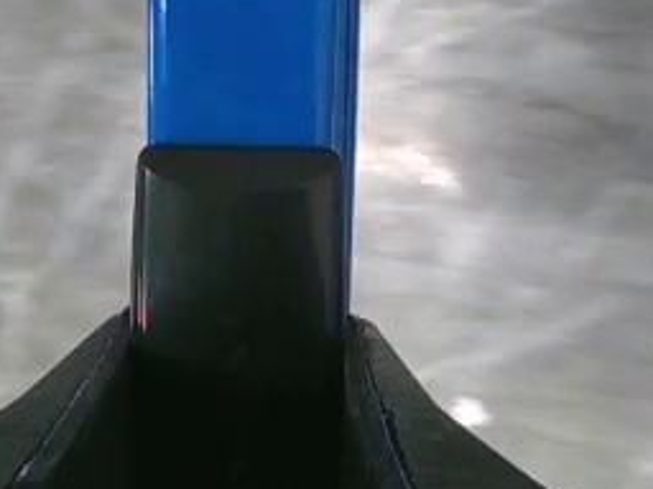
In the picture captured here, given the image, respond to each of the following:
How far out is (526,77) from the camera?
256 mm

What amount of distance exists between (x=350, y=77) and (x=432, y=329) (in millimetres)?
164

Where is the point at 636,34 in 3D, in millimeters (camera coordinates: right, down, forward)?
(74, -51, 244)

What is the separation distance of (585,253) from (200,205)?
16.4 centimetres

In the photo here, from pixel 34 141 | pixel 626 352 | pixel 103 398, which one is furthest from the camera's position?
pixel 34 141

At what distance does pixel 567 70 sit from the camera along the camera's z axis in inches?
9.92

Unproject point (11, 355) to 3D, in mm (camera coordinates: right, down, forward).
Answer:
(-110, 38, 347)

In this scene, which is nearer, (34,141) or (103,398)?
(103,398)

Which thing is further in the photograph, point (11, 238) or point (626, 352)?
point (11, 238)

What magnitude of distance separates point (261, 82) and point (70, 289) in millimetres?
221

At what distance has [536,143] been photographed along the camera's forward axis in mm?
260

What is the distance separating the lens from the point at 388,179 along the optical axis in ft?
0.910

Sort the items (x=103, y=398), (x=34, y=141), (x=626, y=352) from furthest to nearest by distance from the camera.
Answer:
1. (x=34, y=141)
2. (x=626, y=352)
3. (x=103, y=398)

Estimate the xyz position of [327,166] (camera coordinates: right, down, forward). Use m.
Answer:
(0.000, -0.010, 0.125)

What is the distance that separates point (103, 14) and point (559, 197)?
14.3cm

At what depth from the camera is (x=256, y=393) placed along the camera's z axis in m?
0.127

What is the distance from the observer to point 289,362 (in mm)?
127

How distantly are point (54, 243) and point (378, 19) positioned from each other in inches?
5.25

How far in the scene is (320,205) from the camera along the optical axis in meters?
0.124

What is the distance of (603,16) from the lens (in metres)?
0.245

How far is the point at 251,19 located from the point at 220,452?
55mm

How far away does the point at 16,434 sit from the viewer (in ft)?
0.311
